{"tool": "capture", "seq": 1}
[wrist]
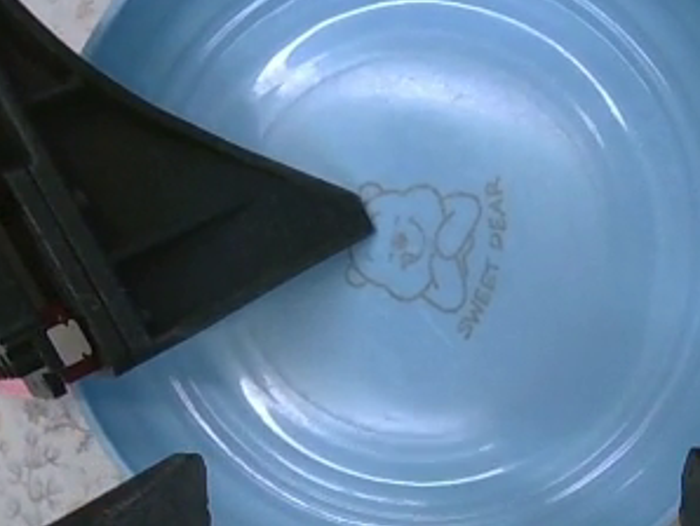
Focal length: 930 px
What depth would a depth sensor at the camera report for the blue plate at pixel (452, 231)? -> 260mm
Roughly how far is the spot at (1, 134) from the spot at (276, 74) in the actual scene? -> 80mm
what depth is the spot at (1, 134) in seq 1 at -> 215mm
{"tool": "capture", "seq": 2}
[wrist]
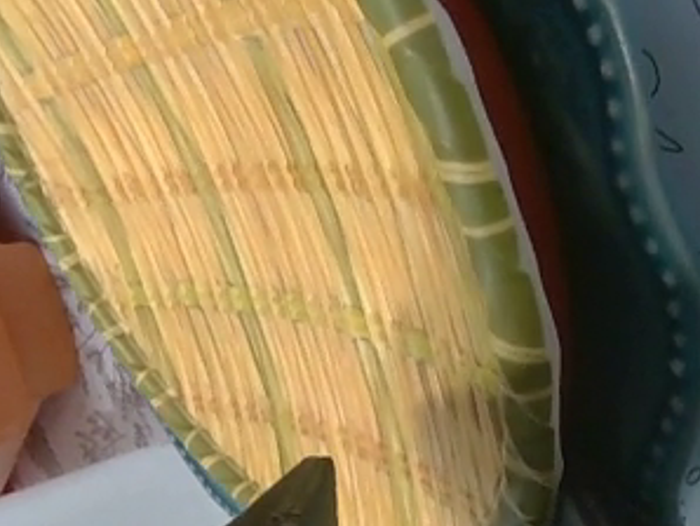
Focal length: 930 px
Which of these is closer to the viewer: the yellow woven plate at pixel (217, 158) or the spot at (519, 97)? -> the spot at (519, 97)
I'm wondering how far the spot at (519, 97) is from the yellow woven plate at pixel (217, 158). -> 66mm
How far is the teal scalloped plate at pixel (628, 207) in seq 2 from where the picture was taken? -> 114mm
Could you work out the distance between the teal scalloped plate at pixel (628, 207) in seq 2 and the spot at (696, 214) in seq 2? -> 27mm
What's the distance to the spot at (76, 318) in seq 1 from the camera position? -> 213mm
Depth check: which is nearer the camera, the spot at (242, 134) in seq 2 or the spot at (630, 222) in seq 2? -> the spot at (630, 222) in seq 2
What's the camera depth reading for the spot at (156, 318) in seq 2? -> 228mm
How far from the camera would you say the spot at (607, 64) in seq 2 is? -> 110mm
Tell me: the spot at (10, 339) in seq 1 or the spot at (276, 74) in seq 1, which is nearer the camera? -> the spot at (10, 339) in seq 1
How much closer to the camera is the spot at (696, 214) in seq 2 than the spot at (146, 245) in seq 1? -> 90mm
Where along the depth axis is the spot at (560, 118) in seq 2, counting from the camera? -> 119mm
